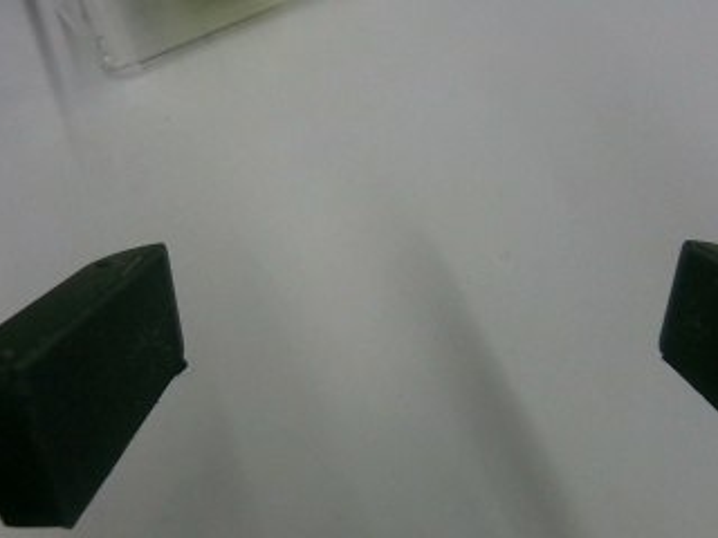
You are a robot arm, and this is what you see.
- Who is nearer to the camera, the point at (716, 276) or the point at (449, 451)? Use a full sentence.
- Of the point at (449, 451) and the point at (716, 276), the one nearer the lens is the point at (716, 276).
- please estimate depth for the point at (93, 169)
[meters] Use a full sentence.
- The estimated depth of the point at (93, 169) from the camera is 0.207 m.
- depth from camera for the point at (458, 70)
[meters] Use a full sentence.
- The camera sees the point at (458, 70) at a depth of 0.208 m.
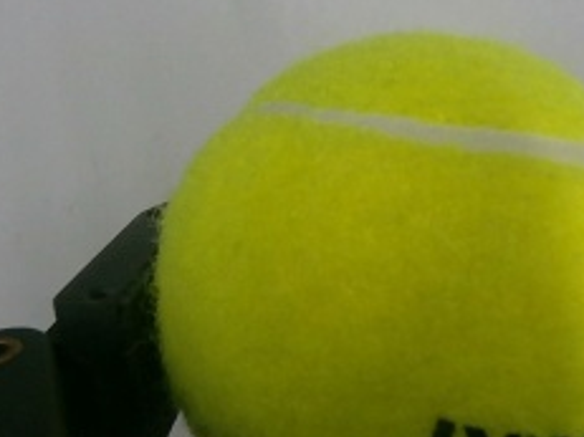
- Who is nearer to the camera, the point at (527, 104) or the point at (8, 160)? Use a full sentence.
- Of the point at (8, 160) and the point at (527, 104), the one nearer the lens is the point at (527, 104).
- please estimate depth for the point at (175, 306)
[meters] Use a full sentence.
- The estimated depth of the point at (175, 306) from the camera is 0.067 m.
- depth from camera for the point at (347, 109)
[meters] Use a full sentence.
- The camera sees the point at (347, 109) at a depth of 0.062 m.
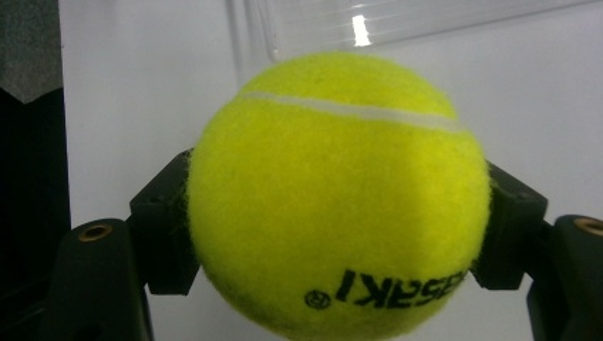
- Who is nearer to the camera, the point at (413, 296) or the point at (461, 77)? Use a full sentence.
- Of the point at (461, 77) and the point at (413, 296), the one nearer the lens is the point at (413, 296).
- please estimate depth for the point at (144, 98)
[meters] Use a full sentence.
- The estimated depth of the point at (144, 98) from the camera is 0.199 m.
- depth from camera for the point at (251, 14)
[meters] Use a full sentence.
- The camera sees the point at (251, 14) at a depth of 0.206 m.
